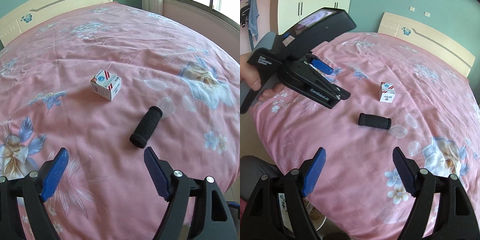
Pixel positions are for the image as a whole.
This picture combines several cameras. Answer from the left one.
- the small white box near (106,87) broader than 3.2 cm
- yes
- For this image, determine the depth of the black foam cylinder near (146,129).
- Looking through the camera, the black foam cylinder near (146,129) is about 21.0 cm away.
